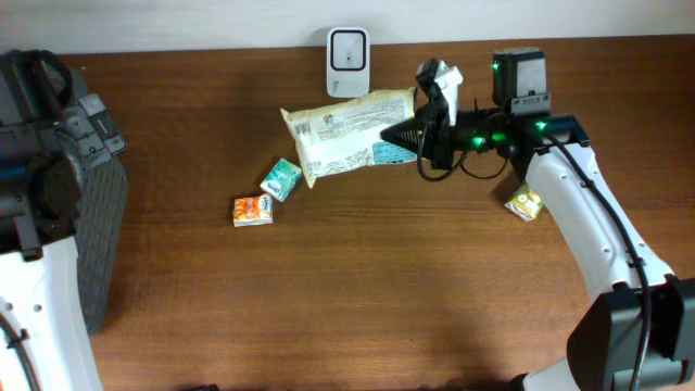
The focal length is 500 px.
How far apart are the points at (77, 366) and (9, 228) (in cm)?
11.4
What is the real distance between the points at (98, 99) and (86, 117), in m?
0.034
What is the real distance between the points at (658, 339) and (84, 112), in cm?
60.4
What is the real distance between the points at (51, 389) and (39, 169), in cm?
15.9
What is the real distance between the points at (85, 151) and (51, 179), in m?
0.167
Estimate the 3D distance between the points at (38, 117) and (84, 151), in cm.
12.0
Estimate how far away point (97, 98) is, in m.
0.536
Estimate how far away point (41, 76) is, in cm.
40.7
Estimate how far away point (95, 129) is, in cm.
51.9
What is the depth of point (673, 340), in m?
0.459
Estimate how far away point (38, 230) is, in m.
0.345
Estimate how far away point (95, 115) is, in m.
0.534
